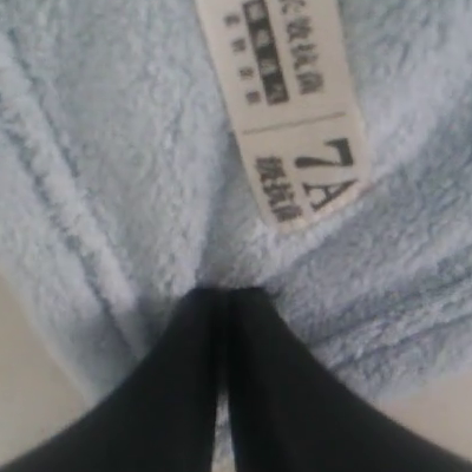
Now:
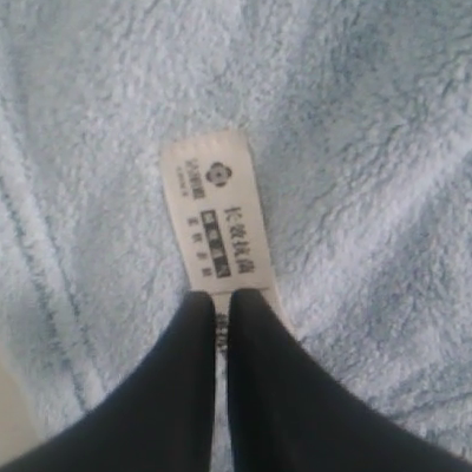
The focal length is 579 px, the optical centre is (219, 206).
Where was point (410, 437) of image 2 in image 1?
on the gripper
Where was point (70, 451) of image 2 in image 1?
on the gripper
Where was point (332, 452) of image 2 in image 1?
on the gripper
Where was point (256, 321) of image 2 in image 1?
on the gripper
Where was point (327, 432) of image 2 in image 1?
on the gripper
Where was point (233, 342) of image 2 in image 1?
on the gripper
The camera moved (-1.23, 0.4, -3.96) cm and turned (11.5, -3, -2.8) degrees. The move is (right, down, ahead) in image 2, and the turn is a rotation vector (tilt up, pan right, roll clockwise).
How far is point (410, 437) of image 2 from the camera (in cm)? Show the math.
In image 1: it moves with the camera, so can't triangulate
Depth ≈ 6.6 cm
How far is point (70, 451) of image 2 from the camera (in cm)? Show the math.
In image 1: it moves with the camera, so can't triangulate
Depth ≈ 6.1 cm
